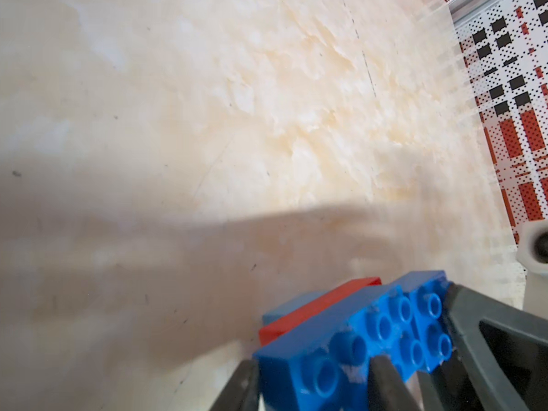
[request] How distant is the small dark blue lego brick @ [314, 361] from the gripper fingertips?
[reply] 12 mm
